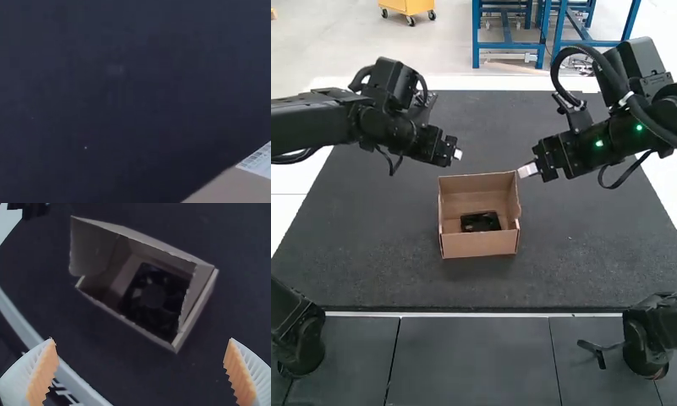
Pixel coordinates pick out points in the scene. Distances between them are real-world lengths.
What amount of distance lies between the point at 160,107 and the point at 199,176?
72mm

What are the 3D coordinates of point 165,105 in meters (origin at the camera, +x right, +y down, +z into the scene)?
(0.027, 0.004, 0.363)

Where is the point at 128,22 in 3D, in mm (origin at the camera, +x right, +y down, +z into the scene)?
(-8, -81, 403)

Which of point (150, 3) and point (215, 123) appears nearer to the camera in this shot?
point (215, 123)

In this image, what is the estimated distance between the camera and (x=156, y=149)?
0.34m

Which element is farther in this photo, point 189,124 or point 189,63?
point 189,63

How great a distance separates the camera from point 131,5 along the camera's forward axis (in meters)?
0.41

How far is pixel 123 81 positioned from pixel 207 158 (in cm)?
10.5

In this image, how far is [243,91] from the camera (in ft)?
1.23

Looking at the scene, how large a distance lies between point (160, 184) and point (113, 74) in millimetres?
113

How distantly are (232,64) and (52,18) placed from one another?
0.19 m

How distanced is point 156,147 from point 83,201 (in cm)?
7.9

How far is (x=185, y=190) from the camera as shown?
0.33m

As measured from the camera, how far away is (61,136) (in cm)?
34.6

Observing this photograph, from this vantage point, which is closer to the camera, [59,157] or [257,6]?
[59,157]

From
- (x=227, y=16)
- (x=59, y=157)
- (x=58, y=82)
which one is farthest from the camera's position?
(x=227, y=16)

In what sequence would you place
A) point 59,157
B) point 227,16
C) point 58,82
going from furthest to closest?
point 227,16, point 58,82, point 59,157

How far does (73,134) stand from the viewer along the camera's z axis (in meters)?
0.35

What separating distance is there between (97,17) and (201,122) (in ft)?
0.50

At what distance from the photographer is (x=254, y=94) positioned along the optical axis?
0.37 m

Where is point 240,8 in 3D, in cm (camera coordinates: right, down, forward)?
(11.6, -10.6, 42.1)

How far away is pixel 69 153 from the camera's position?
339 mm

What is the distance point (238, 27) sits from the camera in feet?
1.34
